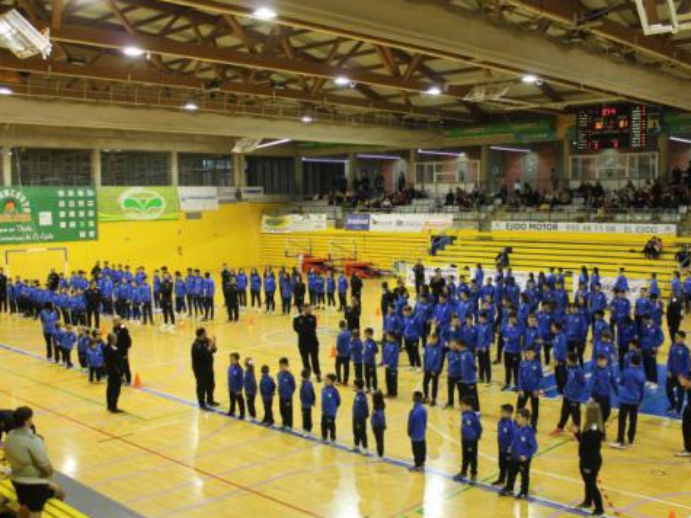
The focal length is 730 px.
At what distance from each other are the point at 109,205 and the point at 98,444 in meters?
25.8

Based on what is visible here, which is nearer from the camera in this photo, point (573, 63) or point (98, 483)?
point (98, 483)

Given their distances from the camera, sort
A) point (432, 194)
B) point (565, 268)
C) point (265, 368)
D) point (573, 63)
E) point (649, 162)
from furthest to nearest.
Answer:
1. point (432, 194)
2. point (649, 162)
3. point (565, 268)
4. point (573, 63)
5. point (265, 368)

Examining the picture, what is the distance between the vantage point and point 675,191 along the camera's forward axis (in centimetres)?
2975

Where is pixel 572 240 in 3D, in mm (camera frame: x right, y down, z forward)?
(9393, -751, 30158)

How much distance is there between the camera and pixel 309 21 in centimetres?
1265

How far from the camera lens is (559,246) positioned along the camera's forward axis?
3018cm

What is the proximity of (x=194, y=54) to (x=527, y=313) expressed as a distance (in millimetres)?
10255

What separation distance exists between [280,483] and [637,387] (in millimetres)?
5442

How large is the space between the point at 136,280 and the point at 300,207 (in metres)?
19.8

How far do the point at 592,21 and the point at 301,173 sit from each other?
30991 mm

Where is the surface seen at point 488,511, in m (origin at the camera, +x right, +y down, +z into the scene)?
(1.69, 3.00, 8.58)

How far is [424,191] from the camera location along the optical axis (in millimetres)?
39924

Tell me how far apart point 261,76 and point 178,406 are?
15781 millimetres

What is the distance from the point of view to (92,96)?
2556 centimetres

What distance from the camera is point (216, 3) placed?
13.0 m

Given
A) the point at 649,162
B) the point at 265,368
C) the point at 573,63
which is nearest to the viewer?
the point at 265,368

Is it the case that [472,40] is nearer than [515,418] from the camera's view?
No

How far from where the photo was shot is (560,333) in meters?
13.1

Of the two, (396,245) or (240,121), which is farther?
(396,245)

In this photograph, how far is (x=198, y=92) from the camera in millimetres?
26680

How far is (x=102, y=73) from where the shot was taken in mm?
20982

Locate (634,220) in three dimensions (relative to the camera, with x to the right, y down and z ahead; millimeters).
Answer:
(11542, -1536, 29030)
